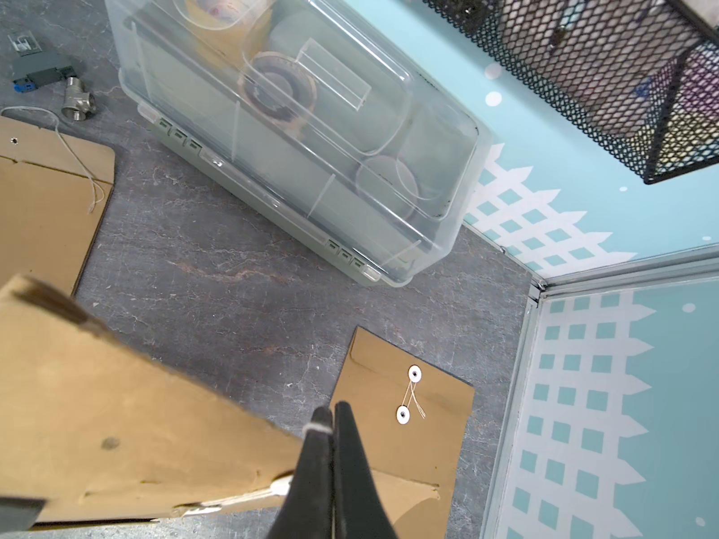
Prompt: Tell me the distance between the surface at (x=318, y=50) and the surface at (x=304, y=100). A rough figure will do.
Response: Straight line: 0.06 meters.

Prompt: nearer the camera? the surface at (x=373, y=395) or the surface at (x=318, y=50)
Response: It's the surface at (x=318, y=50).

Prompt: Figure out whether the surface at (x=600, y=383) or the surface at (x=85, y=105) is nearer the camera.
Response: It's the surface at (x=85, y=105).

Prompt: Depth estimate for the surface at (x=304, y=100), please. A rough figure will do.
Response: Looks like 0.30 meters.

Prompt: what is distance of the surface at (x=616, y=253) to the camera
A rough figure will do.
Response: The depth is 0.59 meters.

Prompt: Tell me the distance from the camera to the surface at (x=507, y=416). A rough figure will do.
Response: 0.60 meters, roughly.

